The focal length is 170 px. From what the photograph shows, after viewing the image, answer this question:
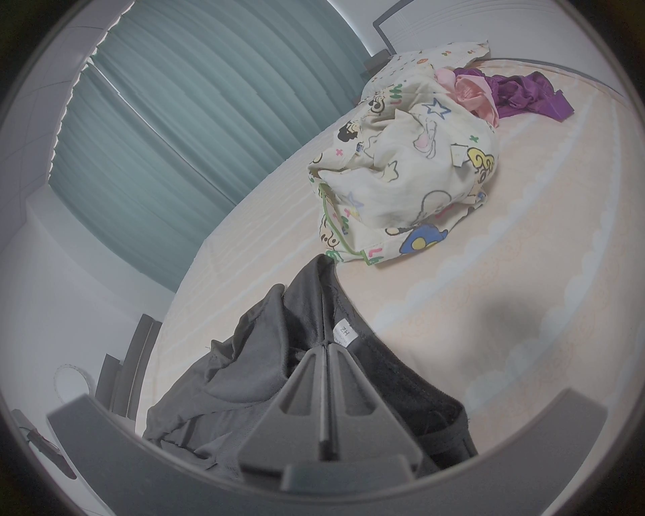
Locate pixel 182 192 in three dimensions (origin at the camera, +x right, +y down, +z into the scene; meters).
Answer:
(-1.304, -0.616, 1.288)

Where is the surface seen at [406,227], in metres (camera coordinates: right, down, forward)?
(0.065, -0.024, 0.125)

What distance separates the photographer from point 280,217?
1.252 feet

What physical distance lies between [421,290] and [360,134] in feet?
0.62

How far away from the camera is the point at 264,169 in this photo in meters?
1.35

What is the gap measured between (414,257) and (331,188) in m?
0.10

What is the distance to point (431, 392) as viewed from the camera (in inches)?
2.88

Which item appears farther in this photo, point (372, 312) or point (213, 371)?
point (213, 371)

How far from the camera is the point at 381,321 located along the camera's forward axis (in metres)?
0.12

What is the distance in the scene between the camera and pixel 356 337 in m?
0.12

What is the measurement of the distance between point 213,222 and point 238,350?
175.1cm

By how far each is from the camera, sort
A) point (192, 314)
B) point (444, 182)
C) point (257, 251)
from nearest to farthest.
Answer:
point (444, 182)
point (257, 251)
point (192, 314)

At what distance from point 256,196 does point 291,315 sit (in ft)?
2.47

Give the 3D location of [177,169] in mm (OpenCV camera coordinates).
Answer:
(-1279, -790, 1152)

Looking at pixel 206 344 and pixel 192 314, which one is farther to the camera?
pixel 192 314

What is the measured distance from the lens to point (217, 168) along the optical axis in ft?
4.09

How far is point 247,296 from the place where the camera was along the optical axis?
266mm

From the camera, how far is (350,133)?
0.20m

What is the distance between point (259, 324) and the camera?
190mm

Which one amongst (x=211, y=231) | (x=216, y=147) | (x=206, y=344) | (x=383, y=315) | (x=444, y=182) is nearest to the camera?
(x=444, y=182)

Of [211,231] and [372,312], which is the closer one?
[372,312]

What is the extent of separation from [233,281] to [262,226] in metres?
0.16

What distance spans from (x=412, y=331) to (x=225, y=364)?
19.7 centimetres
